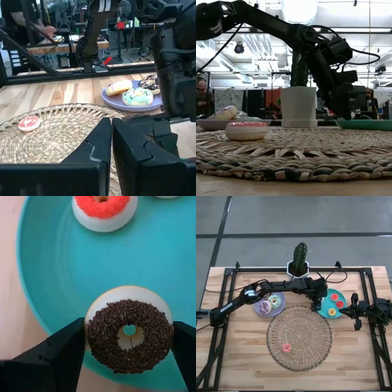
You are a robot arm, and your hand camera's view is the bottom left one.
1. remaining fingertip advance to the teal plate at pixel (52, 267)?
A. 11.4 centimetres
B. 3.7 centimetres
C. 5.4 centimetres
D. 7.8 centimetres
B. 3.7 centimetres
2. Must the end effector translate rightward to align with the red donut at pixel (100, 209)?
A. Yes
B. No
B. No
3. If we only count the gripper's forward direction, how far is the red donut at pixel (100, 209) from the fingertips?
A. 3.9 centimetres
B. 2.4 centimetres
A. 3.9 centimetres
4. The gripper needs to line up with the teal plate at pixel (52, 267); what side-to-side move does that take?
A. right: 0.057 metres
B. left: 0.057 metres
B. left: 0.057 metres
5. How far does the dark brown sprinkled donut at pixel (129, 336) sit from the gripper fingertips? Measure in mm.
15 millimetres
